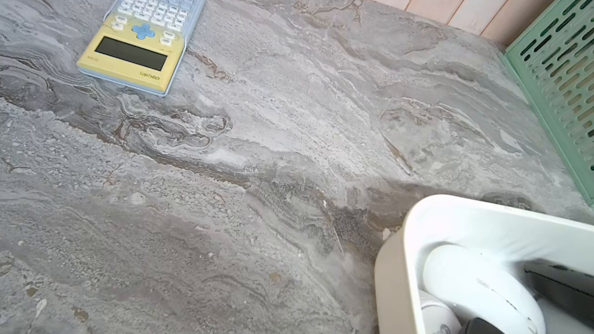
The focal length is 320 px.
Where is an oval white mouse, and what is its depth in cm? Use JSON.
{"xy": [482, 292], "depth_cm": 25.3}
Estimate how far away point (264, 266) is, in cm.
24.6
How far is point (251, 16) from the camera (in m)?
0.393
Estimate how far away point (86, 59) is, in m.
0.283
